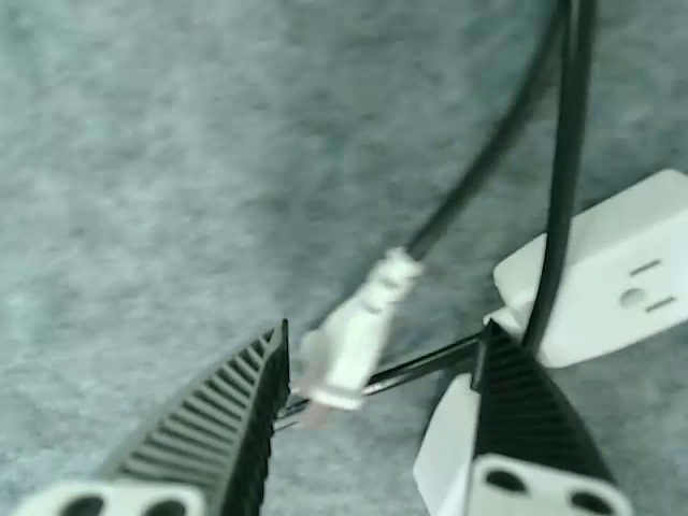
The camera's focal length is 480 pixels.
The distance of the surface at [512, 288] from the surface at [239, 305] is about 0.072 meters.
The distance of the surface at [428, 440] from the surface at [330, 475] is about 0.037 meters.
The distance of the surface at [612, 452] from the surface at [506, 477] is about 0.117 meters.
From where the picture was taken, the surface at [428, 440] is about 0.150 meters away.
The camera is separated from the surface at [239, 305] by 0.133 meters.
